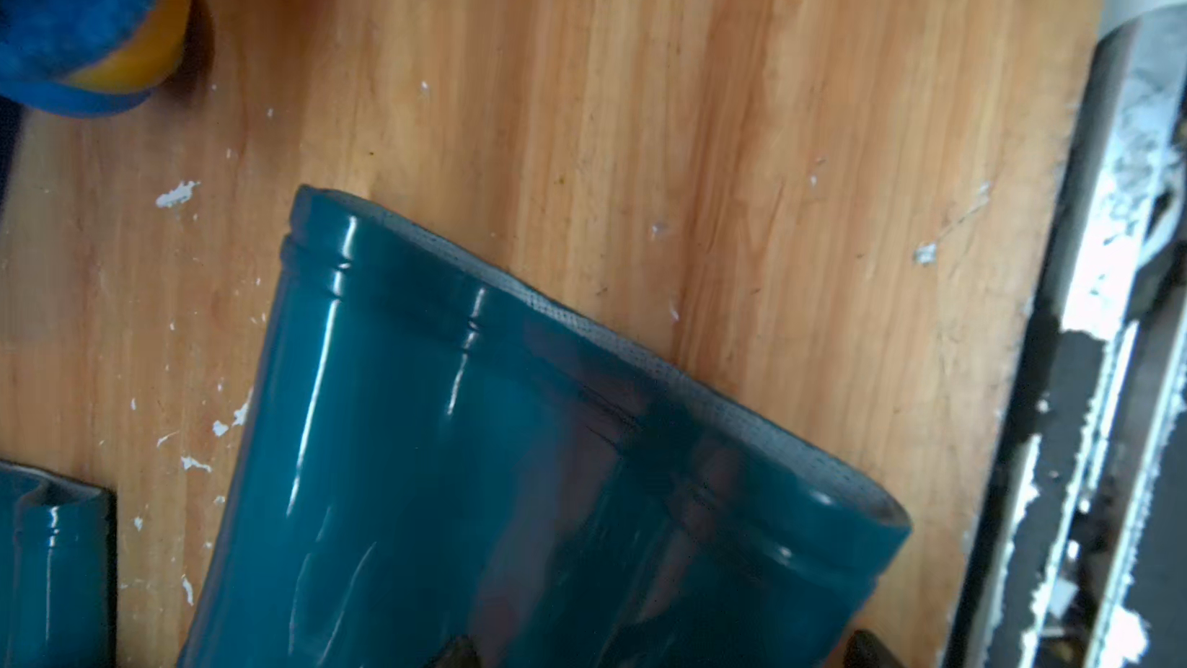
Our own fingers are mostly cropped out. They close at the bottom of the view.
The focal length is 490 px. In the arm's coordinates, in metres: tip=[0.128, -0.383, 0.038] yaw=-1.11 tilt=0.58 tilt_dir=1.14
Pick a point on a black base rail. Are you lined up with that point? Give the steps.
Black base rail: at (1153, 413)
Spot straight below the gripper: (691, 604)
Offset right in the picture: about 0.084 m
Offset up in the picture: about 0.045 m
Picture right, in the arm's axes = (cos(yaw), sin(yaw)) = (cos(-1.11), sin(-1.11)) = (0.445, -0.896)
Picture up, in the arm's axes = (-sin(yaw), cos(yaw)) = (0.896, 0.445)
Move = offset right * picture right + offset up * picture up = 0.084 * (0.445, -0.896) + 0.045 * (0.896, 0.445) = (0.078, -0.055) m
Goal = tip + move = (0.128, -0.383) + (0.078, -0.055) = (0.206, -0.438) m
Length of the move = sqrt(0.078^2 + (-0.055)^2) = 0.095 m
Lined up (within 0.02 m)? 0.095 >= 0.02, so no
